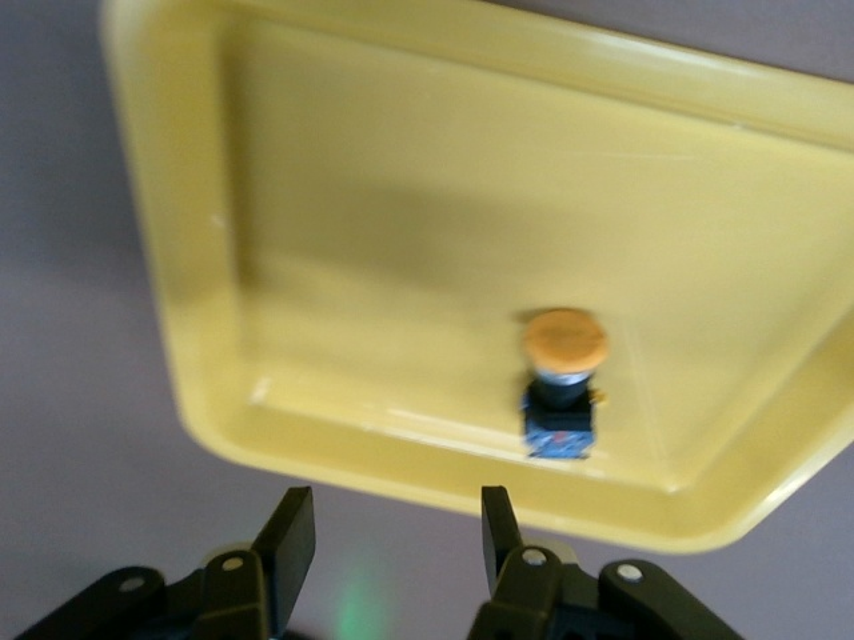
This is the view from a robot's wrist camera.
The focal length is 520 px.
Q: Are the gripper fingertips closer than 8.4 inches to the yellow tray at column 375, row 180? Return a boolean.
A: true
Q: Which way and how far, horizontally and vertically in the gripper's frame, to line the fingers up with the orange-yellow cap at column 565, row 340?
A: It's 7.3 centimetres right and 4.3 centimetres up.
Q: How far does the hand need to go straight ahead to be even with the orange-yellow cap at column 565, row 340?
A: Estimated 7.5 centimetres.
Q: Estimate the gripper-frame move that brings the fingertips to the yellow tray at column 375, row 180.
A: The gripper should go 1.2 centimetres left, 11.3 centimetres up and 6.9 centimetres forward.
